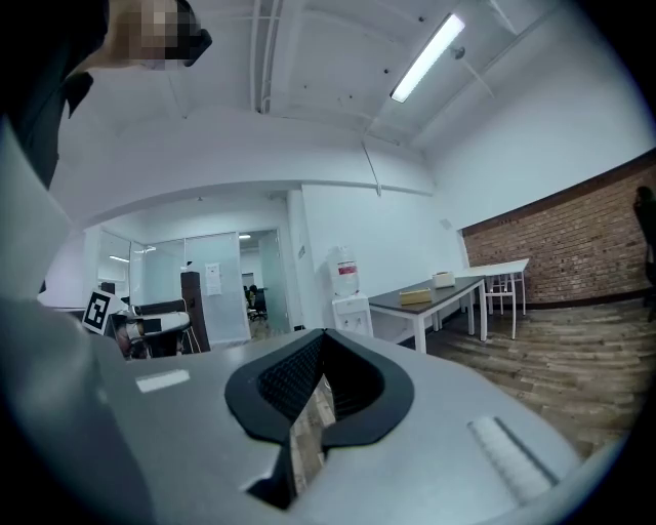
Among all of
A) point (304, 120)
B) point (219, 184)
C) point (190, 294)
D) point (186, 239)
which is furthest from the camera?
point (186, 239)

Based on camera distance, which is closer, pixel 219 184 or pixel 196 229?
pixel 219 184

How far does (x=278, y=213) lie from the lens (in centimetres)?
340.1

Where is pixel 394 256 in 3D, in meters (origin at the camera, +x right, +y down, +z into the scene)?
(0.806, -0.047, 1.814)

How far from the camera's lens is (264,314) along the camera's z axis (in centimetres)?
486.4

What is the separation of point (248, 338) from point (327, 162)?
3454 millimetres

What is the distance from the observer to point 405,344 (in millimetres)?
1683

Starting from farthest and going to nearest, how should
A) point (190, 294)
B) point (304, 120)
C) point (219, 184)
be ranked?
point (304, 120) → point (219, 184) → point (190, 294)

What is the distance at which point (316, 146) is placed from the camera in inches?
67.14

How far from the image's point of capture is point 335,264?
1.310 metres

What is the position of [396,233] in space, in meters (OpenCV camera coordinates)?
(0.873, -0.354, 1.886)

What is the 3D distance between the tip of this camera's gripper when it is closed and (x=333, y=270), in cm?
121.9

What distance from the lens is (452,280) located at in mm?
1174

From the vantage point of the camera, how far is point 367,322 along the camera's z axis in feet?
3.907

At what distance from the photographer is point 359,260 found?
1.661 meters

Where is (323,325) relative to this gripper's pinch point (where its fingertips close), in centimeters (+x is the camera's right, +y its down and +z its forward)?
(-4.2, 57.7, 132.7)

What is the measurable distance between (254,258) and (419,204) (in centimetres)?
522.6

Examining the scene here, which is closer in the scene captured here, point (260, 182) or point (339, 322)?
point (339, 322)

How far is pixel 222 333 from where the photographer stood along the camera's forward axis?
2.667m

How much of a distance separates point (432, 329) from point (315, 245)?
199.1 cm

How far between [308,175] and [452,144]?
8.150 feet

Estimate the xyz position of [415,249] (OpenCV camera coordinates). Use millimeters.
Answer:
(1190, -150, 1948)

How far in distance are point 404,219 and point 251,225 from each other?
9.873 ft

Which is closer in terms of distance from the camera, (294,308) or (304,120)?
(304,120)

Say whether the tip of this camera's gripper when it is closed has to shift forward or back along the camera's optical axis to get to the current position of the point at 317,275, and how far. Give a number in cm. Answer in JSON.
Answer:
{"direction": "forward", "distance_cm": 139.3}

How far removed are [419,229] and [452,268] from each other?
956mm

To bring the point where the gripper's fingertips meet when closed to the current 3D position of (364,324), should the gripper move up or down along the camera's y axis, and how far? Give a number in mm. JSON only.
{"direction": "down", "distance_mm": 468}
